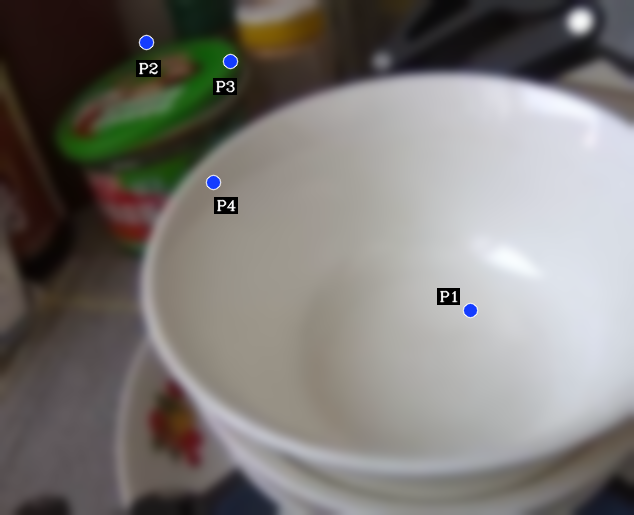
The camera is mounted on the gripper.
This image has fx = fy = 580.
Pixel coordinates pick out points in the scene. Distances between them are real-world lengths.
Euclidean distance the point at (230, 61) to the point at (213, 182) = 0.173 m
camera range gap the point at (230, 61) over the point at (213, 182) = 0.150 m
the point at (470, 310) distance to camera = 0.141 m
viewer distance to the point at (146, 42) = 0.383 m
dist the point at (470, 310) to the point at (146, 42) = 0.336 m
